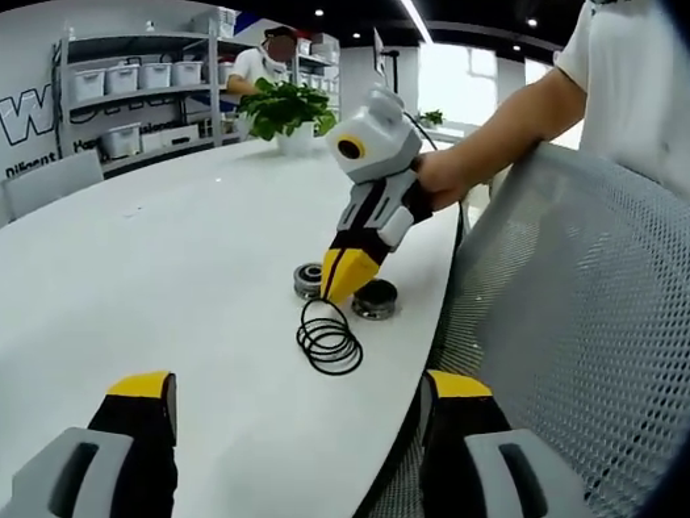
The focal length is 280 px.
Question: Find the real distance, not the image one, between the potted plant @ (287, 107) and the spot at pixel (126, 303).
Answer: 32.9 inches.

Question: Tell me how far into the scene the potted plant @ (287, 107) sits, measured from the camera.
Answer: 33.2 inches.

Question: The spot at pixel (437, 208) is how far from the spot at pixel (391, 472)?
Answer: 9.9 inches.

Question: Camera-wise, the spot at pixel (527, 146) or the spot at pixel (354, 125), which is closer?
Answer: The spot at pixel (354, 125).

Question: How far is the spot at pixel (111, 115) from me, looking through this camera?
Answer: 61.6 inches.

